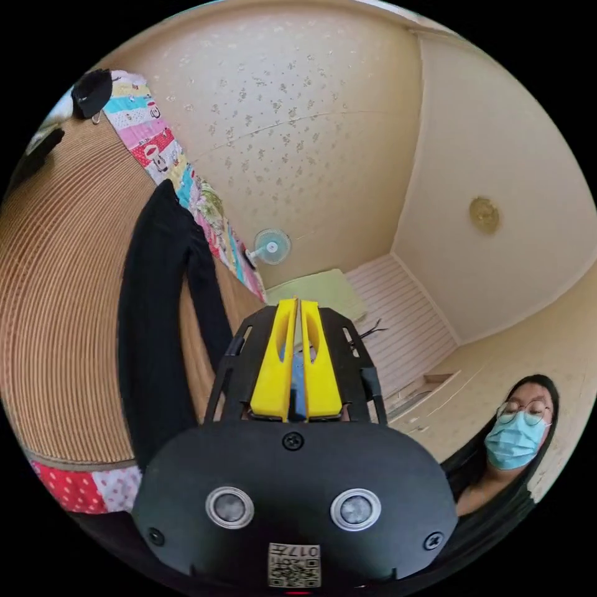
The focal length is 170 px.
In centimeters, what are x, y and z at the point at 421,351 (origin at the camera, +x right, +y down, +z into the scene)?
(220.8, 83.6, 274.3)

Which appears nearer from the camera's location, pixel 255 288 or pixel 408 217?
pixel 255 288

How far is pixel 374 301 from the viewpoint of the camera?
316.0cm

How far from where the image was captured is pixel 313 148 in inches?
52.75

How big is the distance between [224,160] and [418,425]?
9.935ft

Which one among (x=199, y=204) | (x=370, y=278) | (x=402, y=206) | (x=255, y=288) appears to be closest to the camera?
(x=199, y=204)

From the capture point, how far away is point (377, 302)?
10.332 ft

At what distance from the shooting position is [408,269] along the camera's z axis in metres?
3.25

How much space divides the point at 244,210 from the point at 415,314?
10.919 feet

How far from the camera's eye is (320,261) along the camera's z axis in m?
2.84

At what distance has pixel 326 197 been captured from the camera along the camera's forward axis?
1888 mm

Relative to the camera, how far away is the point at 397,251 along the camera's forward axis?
129.80 inches

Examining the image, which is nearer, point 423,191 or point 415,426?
point 415,426

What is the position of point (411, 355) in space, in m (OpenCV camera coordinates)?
(1.996, 0.887, 2.747)

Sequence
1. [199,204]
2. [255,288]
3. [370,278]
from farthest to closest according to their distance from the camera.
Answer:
[370,278]
[255,288]
[199,204]

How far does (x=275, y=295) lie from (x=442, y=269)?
2.92 metres

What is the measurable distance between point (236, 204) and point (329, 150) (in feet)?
3.74

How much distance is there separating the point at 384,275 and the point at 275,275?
7.230 feet

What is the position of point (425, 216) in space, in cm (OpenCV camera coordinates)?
(198.8, -143.9, 218.5)

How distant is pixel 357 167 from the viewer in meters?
1.65

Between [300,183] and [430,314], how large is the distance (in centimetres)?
324.3

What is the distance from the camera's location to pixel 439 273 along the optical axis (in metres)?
2.50
